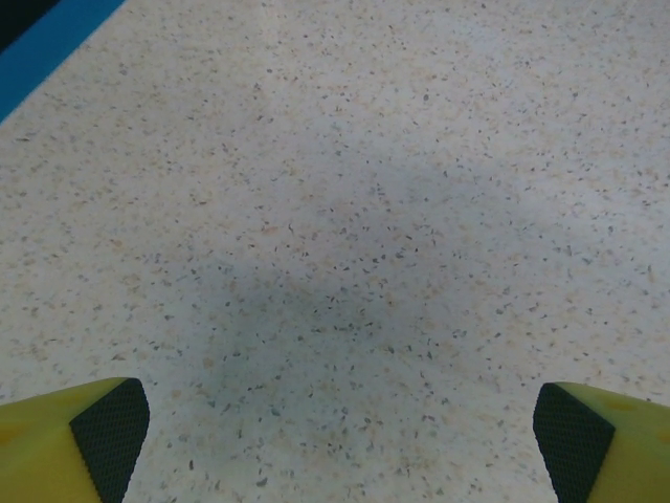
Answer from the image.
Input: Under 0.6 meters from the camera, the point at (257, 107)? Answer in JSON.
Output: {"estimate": true}
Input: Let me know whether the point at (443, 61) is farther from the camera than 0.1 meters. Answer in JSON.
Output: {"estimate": true}
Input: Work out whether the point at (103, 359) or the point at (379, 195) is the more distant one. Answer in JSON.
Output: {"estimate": "point at (379, 195)"}
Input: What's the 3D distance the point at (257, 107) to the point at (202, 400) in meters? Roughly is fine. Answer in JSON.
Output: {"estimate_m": 0.17}
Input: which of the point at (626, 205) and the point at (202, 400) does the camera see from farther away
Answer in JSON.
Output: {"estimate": "point at (626, 205)"}
